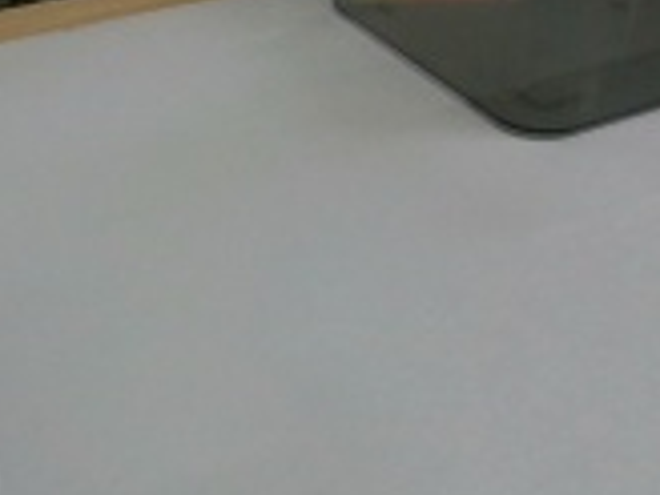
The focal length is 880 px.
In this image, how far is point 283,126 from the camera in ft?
1.086

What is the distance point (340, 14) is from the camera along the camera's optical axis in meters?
0.415

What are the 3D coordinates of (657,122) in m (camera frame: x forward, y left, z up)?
(0.326, -0.121, 0.046)

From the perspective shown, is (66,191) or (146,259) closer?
(146,259)

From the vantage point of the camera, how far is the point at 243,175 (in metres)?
0.304

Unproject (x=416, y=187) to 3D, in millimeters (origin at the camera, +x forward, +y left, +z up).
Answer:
(295, -29, 20)

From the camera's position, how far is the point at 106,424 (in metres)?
0.214

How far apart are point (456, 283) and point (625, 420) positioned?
65mm

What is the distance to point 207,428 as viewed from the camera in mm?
212

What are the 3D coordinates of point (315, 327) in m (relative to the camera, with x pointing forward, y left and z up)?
(0.239, 0.004, -0.022)

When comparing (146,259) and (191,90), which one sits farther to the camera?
(191,90)

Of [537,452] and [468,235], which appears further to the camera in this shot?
[468,235]

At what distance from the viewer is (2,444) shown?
208mm

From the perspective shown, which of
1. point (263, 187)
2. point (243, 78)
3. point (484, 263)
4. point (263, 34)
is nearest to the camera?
point (484, 263)

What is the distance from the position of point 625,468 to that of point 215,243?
138mm

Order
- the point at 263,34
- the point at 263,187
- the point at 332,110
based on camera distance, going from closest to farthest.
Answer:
the point at 263,187 → the point at 332,110 → the point at 263,34

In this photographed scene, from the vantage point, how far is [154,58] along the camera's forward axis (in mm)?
385

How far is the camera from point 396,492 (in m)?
0.194

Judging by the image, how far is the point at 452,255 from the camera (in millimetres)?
264

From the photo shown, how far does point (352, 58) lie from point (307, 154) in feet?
0.261

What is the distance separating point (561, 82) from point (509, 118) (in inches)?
0.92

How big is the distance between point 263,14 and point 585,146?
0.178m

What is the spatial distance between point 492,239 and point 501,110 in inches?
2.86
